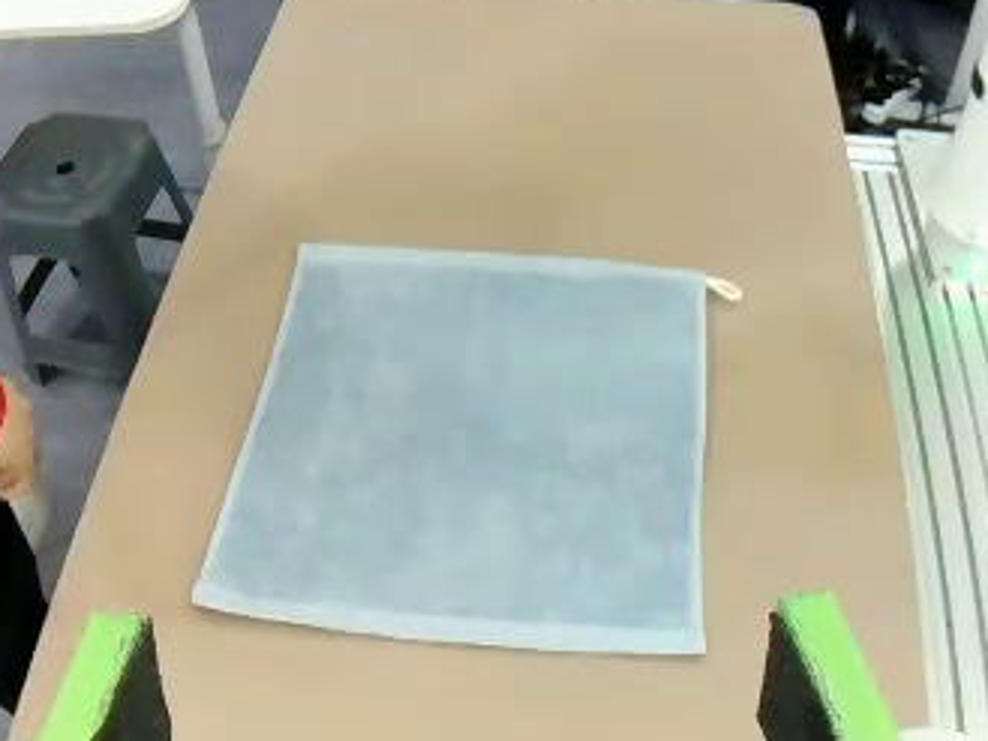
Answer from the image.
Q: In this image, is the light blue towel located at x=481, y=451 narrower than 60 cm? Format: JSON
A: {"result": true}
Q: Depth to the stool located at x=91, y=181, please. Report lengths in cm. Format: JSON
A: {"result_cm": 166.9}
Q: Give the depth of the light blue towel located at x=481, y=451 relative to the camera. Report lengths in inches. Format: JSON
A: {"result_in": 30.8}
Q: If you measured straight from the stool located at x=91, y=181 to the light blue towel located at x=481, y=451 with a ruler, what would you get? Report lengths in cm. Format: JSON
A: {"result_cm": 112.6}
